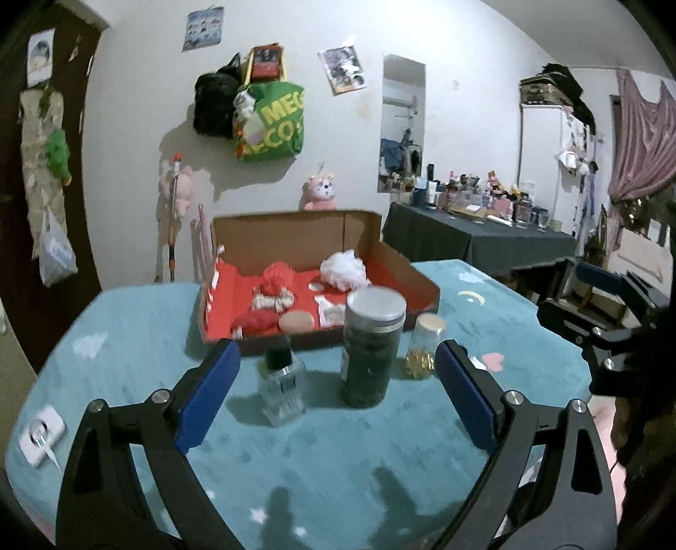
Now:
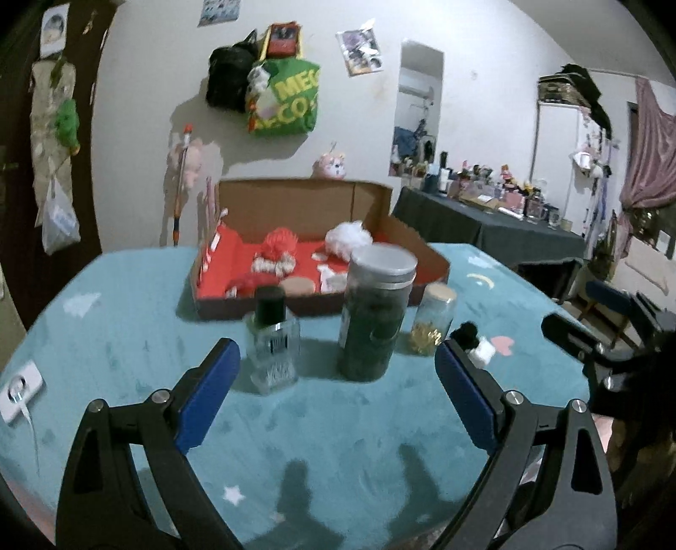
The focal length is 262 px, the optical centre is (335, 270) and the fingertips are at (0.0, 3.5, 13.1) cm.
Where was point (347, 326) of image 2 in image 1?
[346, 363]
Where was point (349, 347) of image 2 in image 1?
[349, 381]
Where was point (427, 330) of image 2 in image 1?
[421, 355]
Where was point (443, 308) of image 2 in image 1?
[435, 337]
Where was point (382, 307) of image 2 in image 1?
[378, 347]
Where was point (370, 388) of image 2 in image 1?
[371, 413]
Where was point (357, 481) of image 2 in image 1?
[366, 496]
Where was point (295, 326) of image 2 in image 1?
[301, 367]
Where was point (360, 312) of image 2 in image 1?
[358, 352]
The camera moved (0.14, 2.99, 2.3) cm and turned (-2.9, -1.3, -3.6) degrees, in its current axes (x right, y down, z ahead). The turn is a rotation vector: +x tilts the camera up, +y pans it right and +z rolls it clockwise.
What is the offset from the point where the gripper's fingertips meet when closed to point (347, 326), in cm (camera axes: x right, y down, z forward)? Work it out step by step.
In image 1: (346, 363)
Lens distortion: too large to triangulate
Depth by eye ≈ 22.9 cm
Right of the camera = (x − centre x) × depth ÷ focal length = (347 − 335) × 22.9 ÷ 262 = 1.0 cm
Down from the camera = (y − centre y) × depth ÷ focal length = (326 − 270) × 22.9 ÷ 262 = 4.9 cm
Offset = (right, down, depth) − fingertips = (1.0, 4.9, 22.9) − (0.0, 3.5, 13.1) = (1.0, 1.4, 9.8) cm
Between the fingers? no
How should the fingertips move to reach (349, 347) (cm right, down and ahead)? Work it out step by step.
In image 1: (349, 381)
Lens distortion: too large to triangulate
Depth by eye ≈ 23.4 cm
Right of the camera ≈ 1.2 cm
Down from the camera ≈ 7.1 cm
Offset = (right, down, depth) − fingertips = (1.2, 7.1, 23.4) − (0.0, 3.5, 13.1) = (1.2, 3.6, 10.3) cm
Between the fingers? no
